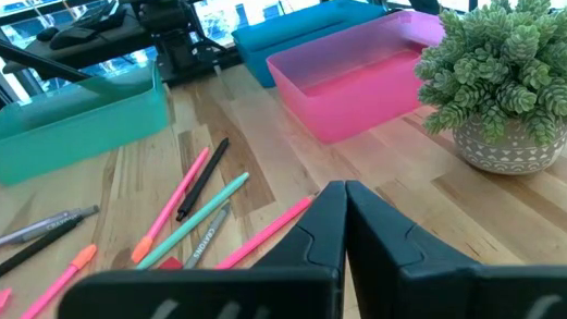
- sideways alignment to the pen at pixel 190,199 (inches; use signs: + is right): -5.7
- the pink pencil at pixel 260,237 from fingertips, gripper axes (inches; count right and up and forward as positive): (-2.3, -5.5, 6.4)
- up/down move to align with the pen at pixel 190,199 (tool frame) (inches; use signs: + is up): -5.6
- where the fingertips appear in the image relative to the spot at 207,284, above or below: above
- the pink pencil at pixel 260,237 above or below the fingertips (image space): below
